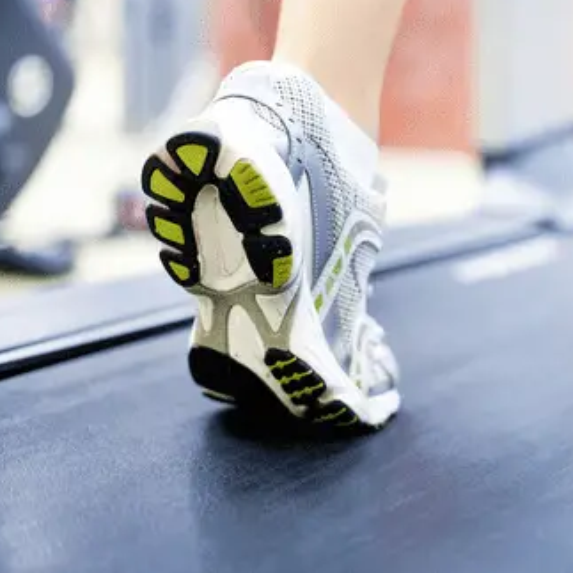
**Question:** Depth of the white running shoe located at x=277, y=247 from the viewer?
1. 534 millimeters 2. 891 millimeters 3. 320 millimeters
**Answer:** 2. 891 millimeters

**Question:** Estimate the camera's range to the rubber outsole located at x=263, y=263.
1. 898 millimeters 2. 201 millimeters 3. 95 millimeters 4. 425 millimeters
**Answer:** 1. 898 millimeters

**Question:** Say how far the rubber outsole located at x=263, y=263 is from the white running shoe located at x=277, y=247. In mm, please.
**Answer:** 14 millimeters

